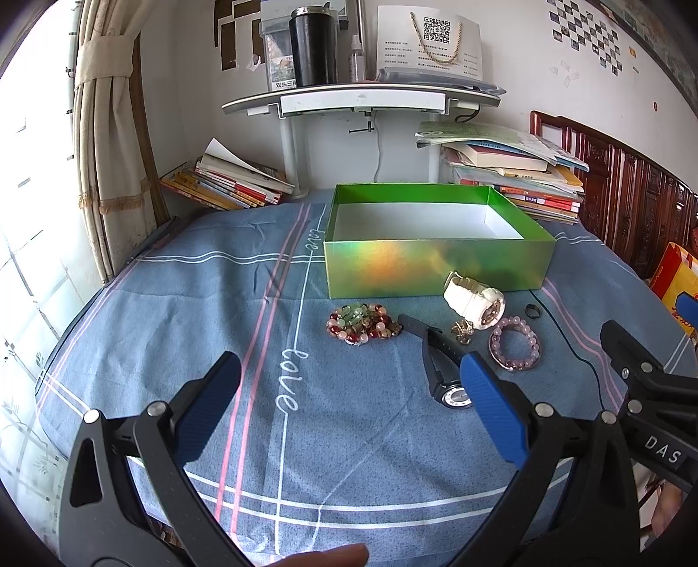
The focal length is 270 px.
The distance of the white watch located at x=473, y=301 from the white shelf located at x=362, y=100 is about 30 cm.
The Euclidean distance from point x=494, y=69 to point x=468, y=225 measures 49 cm.
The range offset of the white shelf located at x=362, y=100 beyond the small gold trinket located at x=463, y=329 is 9 cm.
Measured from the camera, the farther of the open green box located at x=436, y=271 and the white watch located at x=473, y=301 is the open green box.
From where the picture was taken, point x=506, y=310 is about 26 cm away.
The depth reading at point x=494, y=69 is 47 cm.
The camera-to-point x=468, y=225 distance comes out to 42 cm.
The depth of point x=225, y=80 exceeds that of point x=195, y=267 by 12 cm.
